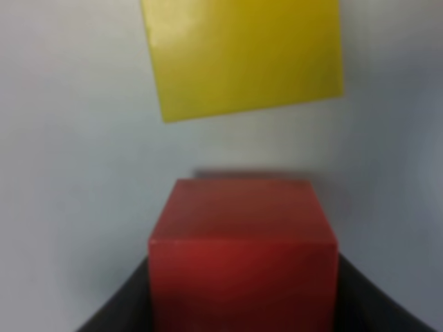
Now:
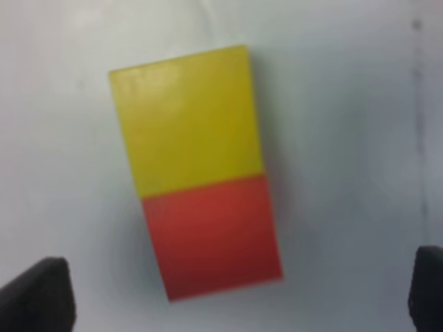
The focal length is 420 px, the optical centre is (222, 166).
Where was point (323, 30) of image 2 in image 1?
out of view
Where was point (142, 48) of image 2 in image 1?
out of view
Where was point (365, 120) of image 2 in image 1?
out of view
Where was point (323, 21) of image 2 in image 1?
out of view
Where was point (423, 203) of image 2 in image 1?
out of view
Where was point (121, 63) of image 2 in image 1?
out of view
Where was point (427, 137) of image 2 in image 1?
out of view
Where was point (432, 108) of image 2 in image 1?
out of view
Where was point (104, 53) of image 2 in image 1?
out of view
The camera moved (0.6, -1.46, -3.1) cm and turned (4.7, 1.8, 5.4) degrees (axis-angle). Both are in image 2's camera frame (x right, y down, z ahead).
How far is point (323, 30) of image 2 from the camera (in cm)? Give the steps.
Same point in image 1: out of view, so can't triangulate
Estimated depth ≈ 13.9 cm
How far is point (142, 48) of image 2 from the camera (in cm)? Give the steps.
Same point in image 1: out of view, so can't triangulate
Estimated depth ≈ 14.1 cm
